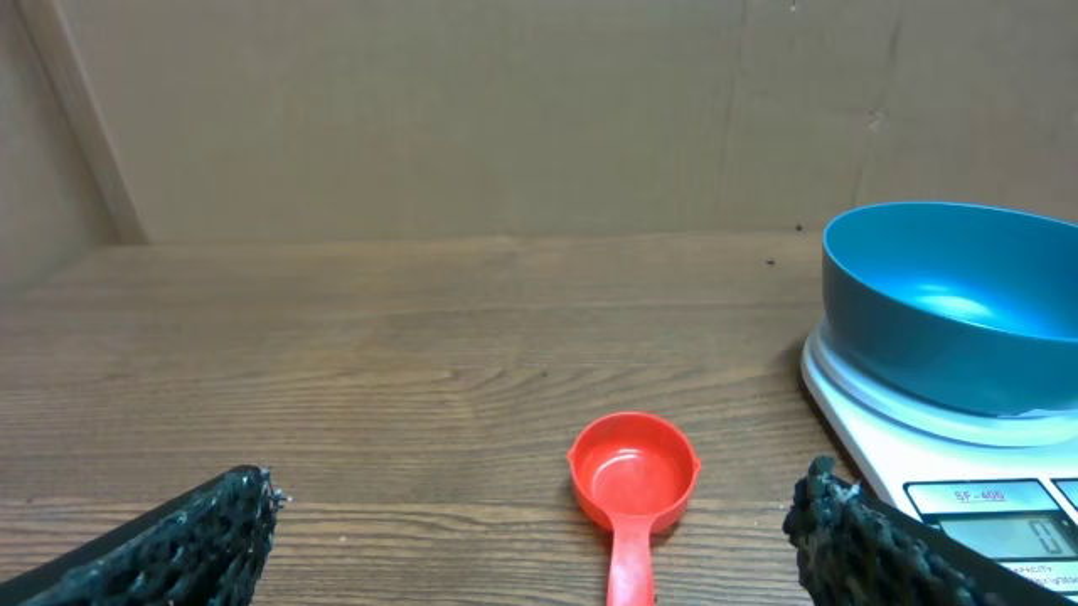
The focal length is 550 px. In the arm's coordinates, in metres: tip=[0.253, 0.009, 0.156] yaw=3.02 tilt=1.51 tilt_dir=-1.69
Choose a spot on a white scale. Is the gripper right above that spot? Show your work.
White scale: at (974, 472)
Where the gripper would land: below the picture
Gap right in the picture ≈ 0.216 m
Gap up in the picture ≈ 0.129 m
Picture right, in the arm's axes = (cos(yaw), sin(yaw)) = (cos(3.02), sin(3.02)) = (-0.993, 0.121)
Picture up, in the arm's axes = (-sin(yaw), cos(yaw)) = (-0.121, -0.993)
Move = gap right × picture right + gap up × picture up = 0.216 × (-0.993, 0.121) + 0.129 × (-0.121, -0.993) = (-0.230, -0.102) m
Target = tip + move = (0.253, 0.009) + (-0.230, -0.102) = (0.023, -0.093) m
Length of the move = √((-0.230)² + (-0.102)²) = 0.252 m
Lined up (within 0.02 m)? 0.252 ≥ 0.02, so no
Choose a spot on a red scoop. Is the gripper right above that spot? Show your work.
Red scoop: at (634, 462)
Where the gripper would land: below the picture
Gap right in the picture ≈ 0.048 m
Gap up in the picture ≈ 0.156 m
Picture right, in the arm's axes = (cos(yaw), sin(yaw)) = (cos(3.02), sin(3.02)) = (-0.993, 0.121)
Picture up, in the arm's axes = (-sin(yaw), cos(yaw)) = (-0.121, -0.993)
Move = gap right × picture right + gap up × picture up = 0.048 × (-0.993, 0.121) + 0.156 × (-0.121, -0.993) = (-0.067, -0.149) m
Target = tip + move = (0.253, 0.009) + (-0.067, -0.149) = (0.186, -0.140) m
Length of the move = √((-0.067)² + (-0.149)²) = 0.163 m
Lined up (within 0.02 m)? 0.163 ≥ 0.02, so no
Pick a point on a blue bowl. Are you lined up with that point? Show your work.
Blue bowl: at (949, 275)
Where the gripper would land: below the picture
Gap right in the picture ≈ 0.277 m
Gap up in the picture ≈ 0.266 m
Picture right, in the arm's axes = (cos(yaw), sin(yaw)) = (cos(3.02), sin(3.02)) = (-0.993, 0.121)
Picture up, in the arm's axes = (-sin(yaw), cos(yaw)) = (-0.121, -0.993)
Move = gap right × picture right + gap up × picture up = 0.277 × (-0.993, 0.121) + 0.266 × (-0.121, -0.993) = (-0.307, -0.231) m
Target = tip + move = (0.253, 0.009) + (-0.307, -0.231) = (-0.054, -0.222) m
Length of the move = √((-0.307)² + (-0.231)²) = 0.384 m
Lined up (within 0.02 m)? 0.384 ≥ 0.02, so no
